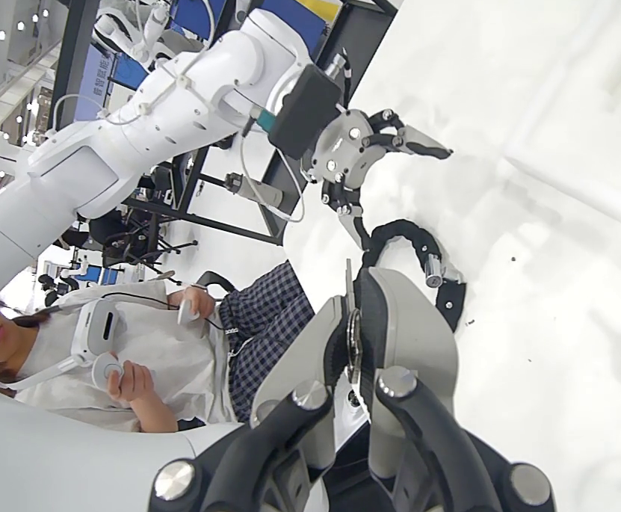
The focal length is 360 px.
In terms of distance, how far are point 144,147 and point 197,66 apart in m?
0.13

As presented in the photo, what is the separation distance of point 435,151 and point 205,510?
365mm

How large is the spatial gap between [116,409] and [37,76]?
6163 mm

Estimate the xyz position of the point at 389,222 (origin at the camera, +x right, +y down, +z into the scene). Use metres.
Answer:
(0.106, -0.046, 0.494)

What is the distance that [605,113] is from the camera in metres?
0.28

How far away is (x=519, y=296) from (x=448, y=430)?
330mm

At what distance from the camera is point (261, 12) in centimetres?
41.6

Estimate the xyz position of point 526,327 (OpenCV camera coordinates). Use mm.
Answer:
(215, 70, 327)

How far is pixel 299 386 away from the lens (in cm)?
8.7

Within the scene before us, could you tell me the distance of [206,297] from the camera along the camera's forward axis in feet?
3.52

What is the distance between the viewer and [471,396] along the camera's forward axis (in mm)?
359

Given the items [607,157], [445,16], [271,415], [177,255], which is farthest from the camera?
[177,255]

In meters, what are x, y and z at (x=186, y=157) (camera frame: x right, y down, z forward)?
(-0.427, -0.335, 1.346)

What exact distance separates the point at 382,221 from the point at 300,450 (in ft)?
1.61

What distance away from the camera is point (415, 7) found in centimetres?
59.3

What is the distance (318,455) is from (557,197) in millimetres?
367

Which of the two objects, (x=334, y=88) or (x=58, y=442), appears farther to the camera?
(x=58, y=442)

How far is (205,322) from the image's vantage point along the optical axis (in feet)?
3.34

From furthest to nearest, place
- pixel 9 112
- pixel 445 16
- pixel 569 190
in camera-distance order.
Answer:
pixel 9 112 → pixel 445 16 → pixel 569 190

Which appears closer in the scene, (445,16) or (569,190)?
(569,190)

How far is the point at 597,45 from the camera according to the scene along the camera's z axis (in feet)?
1.00

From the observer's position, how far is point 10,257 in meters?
0.51

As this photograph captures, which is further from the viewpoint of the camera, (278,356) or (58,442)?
(278,356)
